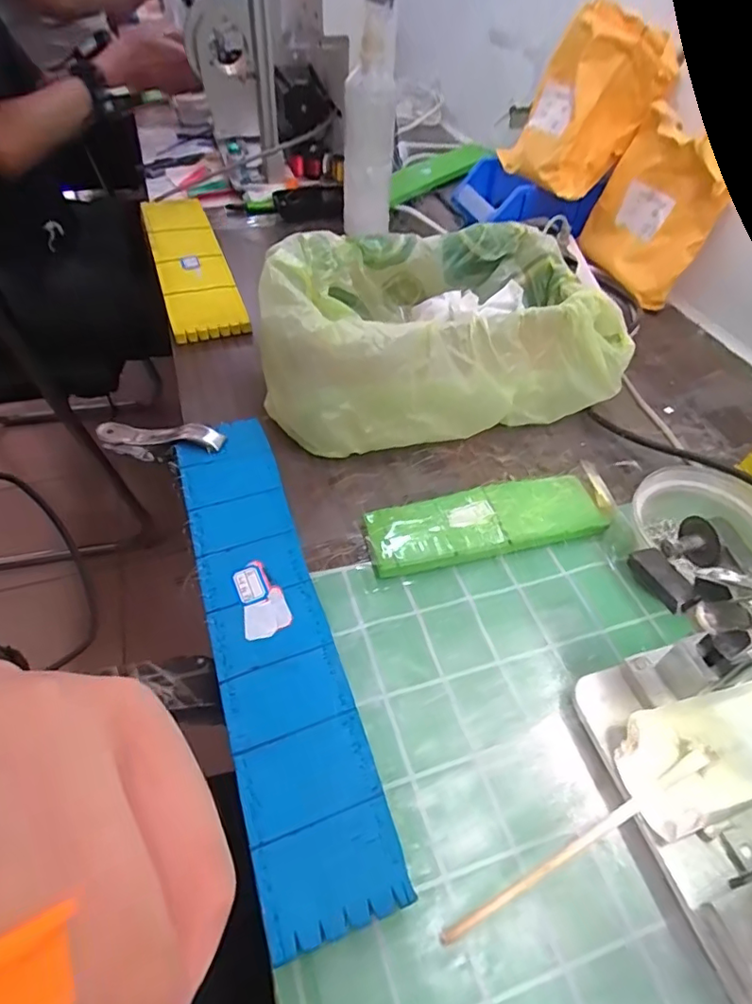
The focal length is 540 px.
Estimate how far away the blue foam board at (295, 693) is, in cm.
34.3
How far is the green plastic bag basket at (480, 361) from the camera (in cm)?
48.5
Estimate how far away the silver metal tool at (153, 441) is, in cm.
44.8
